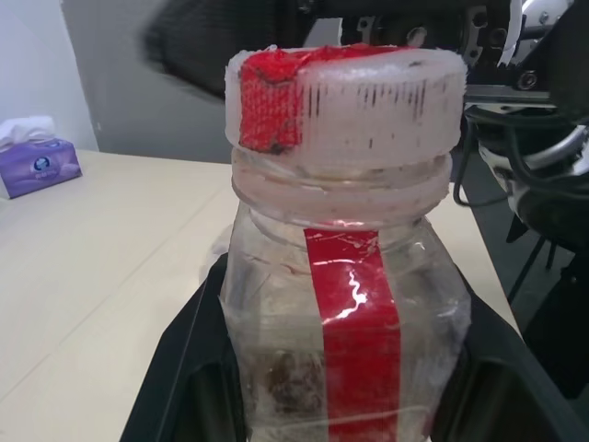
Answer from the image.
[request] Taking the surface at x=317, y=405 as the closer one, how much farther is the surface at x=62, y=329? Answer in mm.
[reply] 268 millimetres
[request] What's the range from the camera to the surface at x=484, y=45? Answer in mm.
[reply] 116 millimetres
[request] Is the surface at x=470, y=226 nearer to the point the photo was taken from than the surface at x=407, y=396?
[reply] Nope
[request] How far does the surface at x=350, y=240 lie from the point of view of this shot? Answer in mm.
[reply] 60 millimetres
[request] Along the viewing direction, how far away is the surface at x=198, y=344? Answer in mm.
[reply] 60 millimetres
